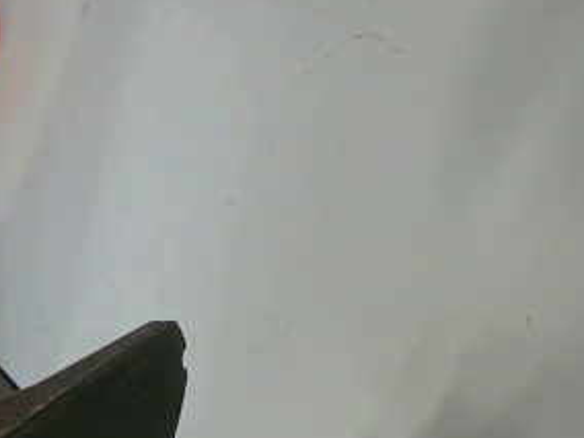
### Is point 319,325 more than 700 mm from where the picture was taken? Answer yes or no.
no

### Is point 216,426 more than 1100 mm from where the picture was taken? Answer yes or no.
no

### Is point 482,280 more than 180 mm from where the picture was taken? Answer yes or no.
yes

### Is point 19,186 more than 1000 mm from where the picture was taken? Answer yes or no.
no

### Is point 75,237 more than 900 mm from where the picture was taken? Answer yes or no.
no

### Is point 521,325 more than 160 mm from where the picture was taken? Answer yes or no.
yes

